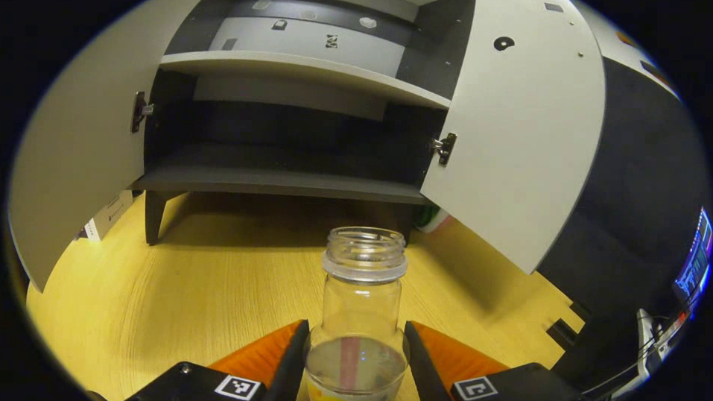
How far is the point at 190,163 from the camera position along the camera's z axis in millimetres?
290

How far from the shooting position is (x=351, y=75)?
0.28 m

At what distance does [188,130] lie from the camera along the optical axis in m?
0.41

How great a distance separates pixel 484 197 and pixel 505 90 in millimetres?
172

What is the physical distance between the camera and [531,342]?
218mm

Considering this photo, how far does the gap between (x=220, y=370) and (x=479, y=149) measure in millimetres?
350

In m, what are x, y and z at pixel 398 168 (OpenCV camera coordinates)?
(0.082, -0.072, 0.465)

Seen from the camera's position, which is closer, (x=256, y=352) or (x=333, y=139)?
(x=256, y=352)

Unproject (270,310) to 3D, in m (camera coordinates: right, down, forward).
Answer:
(-0.095, 0.133, 0.222)

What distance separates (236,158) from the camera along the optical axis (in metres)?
0.35

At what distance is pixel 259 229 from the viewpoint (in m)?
0.36

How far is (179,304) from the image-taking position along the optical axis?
186 mm

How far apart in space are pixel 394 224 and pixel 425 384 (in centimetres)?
35.7

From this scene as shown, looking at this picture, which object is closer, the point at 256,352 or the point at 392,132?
the point at 256,352

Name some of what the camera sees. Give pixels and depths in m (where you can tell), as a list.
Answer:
- small white box (109, 214)
- clear glass bottle (359, 303)
- cabinet (284, 177): 0.310 m
- yellow wooden table (180, 288): 0.206 m

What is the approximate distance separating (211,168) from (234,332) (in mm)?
239

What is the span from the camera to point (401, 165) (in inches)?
17.92

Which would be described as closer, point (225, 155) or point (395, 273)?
point (395, 273)
